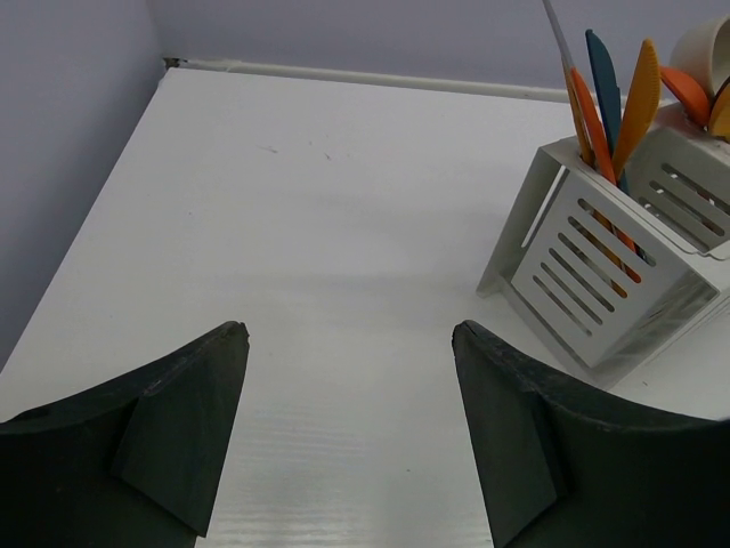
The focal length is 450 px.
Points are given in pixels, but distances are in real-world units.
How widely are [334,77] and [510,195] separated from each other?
0.883 feet

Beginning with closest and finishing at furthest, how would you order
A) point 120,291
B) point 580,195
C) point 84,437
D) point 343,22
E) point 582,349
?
point 84,437, point 580,195, point 582,349, point 120,291, point 343,22

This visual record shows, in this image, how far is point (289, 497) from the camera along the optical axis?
0.237 metres

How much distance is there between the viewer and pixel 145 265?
0.323 m

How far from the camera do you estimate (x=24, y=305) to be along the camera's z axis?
0.326 meters

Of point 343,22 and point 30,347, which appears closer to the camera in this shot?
point 30,347

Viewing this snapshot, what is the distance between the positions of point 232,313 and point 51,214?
182 mm

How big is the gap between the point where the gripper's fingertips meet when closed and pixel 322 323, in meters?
0.159

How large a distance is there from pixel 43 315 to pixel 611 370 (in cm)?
36.5

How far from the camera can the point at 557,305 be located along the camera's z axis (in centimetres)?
27.6

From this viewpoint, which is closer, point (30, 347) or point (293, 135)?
point (30, 347)

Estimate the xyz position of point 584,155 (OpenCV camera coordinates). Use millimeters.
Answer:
(108, -62, 221)

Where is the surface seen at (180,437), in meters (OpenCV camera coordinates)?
(-0.041, 0.035, 0.097)

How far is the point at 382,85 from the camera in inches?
21.18

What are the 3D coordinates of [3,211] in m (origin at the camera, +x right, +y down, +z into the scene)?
(-0.250, -0.047, 0.303)

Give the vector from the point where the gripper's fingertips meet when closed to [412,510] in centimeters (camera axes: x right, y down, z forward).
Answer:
(2.9, 10.7, 8.8)

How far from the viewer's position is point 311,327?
303 millimetres

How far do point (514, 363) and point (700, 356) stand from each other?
29.4 cm

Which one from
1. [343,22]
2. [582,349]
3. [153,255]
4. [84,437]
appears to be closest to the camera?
[84,437]

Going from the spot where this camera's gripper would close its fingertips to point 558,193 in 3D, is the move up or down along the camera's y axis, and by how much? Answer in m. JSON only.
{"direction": "up", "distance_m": 0.065}

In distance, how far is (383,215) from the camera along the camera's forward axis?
1.229 feet

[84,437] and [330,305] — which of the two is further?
[330,305]

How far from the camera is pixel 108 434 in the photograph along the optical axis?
71 millimetres

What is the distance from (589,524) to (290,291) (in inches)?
10.63

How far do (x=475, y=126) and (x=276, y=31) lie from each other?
0.255 meters

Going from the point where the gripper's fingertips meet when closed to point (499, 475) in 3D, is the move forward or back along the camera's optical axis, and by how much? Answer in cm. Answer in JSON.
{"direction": "back", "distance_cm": 4.6}

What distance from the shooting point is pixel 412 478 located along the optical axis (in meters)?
0.248
